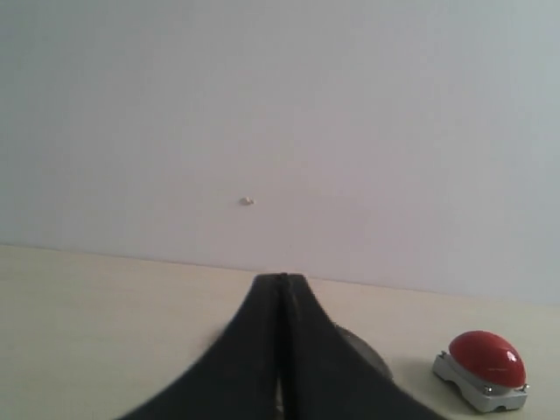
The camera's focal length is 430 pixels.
Q: I want to know how far point (x=195, y=200) is from the camera.
A: 70.0 cm.
Q: How long would a straight line from point (x=80, y=393) to point (x=17, y=115) be?
A: 40.6 cm.
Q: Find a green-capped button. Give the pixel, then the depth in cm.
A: No green-capped button in view.
